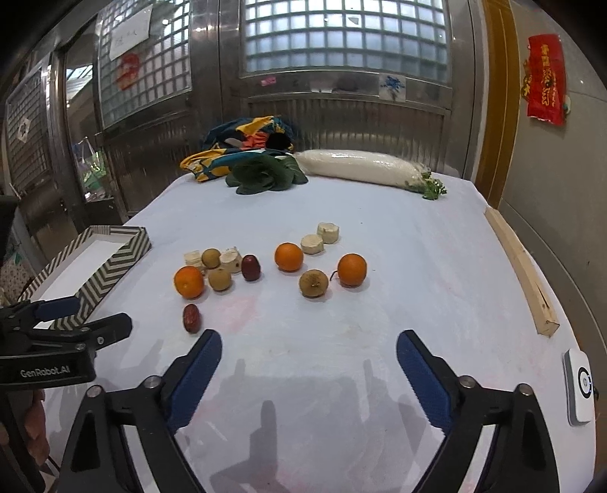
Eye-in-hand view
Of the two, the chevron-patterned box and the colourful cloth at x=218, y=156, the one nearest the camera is the chevron-patterned box.
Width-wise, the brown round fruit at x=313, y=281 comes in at 2.8 centimeters.
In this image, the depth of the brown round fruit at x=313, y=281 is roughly 22.1 centimeters.
